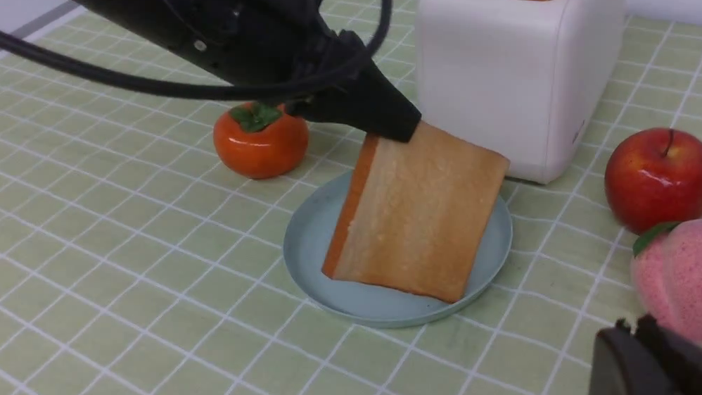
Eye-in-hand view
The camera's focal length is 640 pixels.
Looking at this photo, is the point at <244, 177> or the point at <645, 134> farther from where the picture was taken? The point at <244, 177>
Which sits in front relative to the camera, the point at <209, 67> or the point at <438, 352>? The point at <209, 67>
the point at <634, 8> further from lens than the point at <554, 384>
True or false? True
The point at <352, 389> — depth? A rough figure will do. Roughly 429 millimetres
